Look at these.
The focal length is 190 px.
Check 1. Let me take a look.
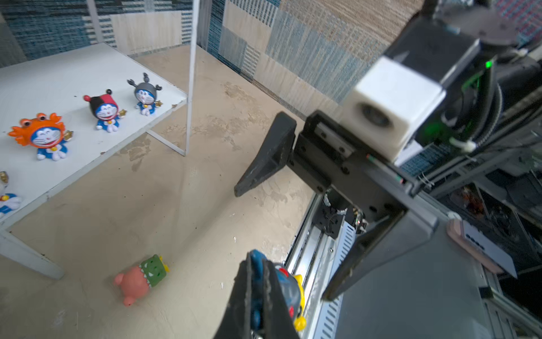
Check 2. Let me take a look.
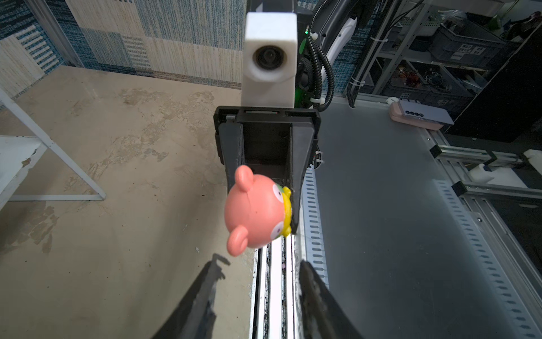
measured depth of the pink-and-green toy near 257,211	10.3 cm.
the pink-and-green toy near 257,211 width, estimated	3.4 cm.
